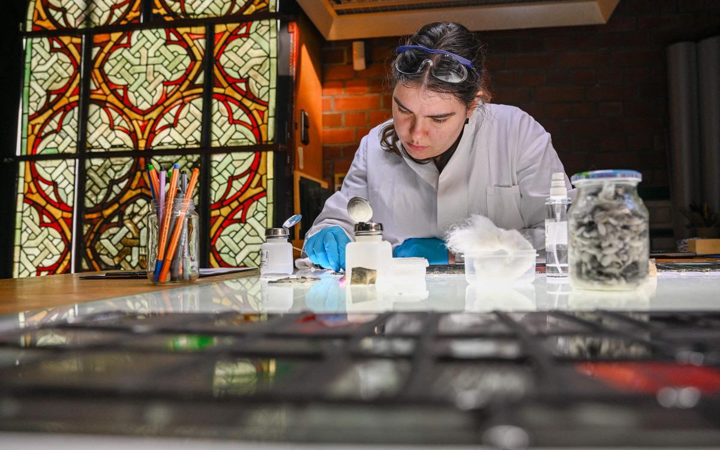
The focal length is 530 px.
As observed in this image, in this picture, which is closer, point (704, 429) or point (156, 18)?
point (704, 429)

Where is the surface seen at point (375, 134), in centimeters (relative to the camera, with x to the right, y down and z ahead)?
(7, -39, 231)

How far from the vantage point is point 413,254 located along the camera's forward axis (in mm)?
1783

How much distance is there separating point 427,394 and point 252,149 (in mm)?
3077

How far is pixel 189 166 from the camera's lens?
3283 millimetres

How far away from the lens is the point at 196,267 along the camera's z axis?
115cm

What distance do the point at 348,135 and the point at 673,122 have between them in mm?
2044

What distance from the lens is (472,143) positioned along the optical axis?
6.81 feet

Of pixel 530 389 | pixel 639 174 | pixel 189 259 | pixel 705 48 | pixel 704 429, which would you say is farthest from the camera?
pixel 705 48

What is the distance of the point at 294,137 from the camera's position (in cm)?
322

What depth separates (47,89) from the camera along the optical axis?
3447mm

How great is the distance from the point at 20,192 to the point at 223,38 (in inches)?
65.2

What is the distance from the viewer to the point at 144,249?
3.30 meters

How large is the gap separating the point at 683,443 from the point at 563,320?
0.30 meters

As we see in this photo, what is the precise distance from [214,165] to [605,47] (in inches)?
103

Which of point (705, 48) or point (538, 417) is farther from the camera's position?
point (705, 48)

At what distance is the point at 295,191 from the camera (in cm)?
320

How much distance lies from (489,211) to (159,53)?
7.92 ft

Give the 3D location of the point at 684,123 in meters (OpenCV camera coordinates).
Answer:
(1.96, -0.62, 3.21)

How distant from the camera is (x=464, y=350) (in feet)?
1.23

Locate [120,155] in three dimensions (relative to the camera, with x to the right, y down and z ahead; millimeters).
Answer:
(-1501, -439, 3326)

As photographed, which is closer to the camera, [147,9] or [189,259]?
[189,259]

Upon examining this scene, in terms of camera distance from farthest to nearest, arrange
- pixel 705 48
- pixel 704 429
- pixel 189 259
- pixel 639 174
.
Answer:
1. pixel 705 48
2. pixel 189 259
3. pixel 639 174
4. pixel 704 429
